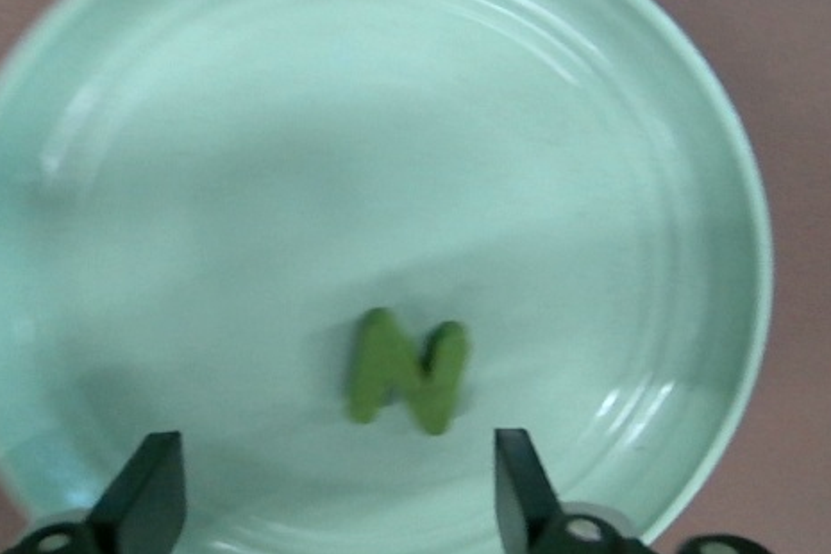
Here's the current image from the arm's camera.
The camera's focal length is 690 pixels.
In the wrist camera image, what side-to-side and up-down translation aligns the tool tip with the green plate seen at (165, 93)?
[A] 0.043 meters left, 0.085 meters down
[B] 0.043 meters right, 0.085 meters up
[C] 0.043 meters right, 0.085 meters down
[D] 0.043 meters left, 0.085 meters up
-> [D]
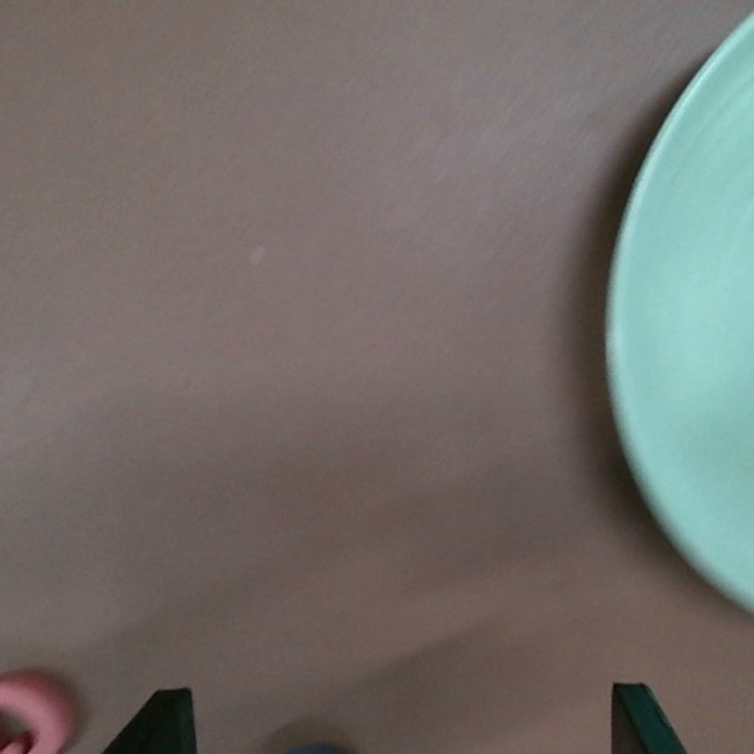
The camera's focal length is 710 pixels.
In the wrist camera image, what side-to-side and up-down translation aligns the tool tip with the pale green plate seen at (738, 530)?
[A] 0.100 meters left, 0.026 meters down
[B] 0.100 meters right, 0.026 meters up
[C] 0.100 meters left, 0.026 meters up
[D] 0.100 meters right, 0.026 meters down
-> [B]
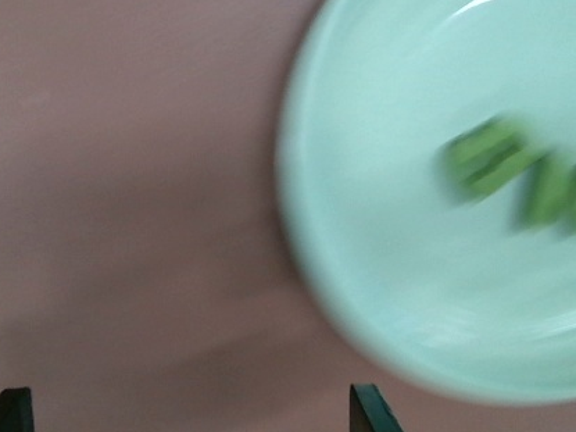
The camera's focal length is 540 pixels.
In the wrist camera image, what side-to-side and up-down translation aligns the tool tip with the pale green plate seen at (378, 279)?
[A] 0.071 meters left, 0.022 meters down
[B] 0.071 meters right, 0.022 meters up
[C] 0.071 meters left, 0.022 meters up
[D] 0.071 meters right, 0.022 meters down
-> [B]
